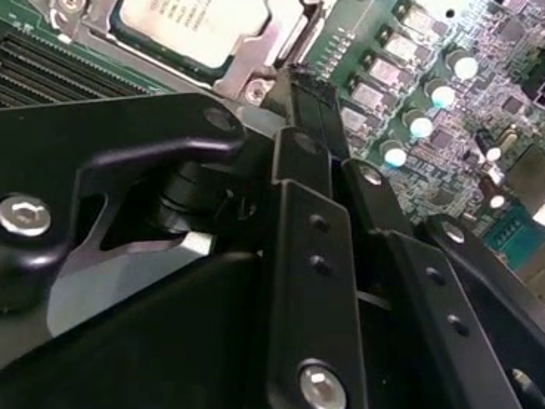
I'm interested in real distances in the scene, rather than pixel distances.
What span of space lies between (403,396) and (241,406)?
0.081ft

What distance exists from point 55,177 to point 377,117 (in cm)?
15.3

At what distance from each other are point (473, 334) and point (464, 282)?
0.026 m

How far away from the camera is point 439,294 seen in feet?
0.306

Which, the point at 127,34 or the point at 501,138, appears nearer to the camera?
the point at 127,34

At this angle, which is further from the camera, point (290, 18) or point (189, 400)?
point (290, 18)

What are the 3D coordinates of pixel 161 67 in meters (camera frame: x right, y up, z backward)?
(-0.039, 0.048, -0.199)

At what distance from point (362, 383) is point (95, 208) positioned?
0.175ft

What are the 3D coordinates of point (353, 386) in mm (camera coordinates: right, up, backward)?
(9, -21, -71)

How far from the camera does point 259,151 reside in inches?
4.82

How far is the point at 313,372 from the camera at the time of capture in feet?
0.229

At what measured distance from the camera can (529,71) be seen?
0.205 m

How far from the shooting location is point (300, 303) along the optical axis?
0.078m

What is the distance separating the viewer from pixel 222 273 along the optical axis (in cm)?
8.7

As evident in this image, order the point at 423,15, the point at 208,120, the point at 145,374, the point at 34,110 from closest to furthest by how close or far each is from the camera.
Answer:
the point at 145,374 → the point at 34,110 → the point at 208,120 → the point at 423,15

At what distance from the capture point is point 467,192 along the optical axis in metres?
0.235

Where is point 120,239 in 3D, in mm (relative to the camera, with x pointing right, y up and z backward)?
(-27, -6, -106)

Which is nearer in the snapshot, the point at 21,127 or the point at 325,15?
the point at 21,127

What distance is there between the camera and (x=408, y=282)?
0.308 feet

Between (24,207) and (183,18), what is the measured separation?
126 mm

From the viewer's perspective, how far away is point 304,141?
0.418 feet

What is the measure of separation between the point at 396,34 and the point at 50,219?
0.481 feet

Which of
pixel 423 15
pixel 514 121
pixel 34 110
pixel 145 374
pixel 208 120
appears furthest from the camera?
pixel 514 121
